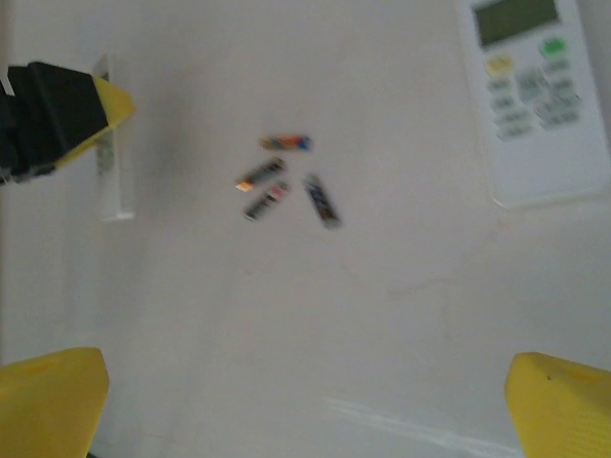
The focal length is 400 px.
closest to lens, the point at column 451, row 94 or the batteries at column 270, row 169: The point at column 451, row 94.
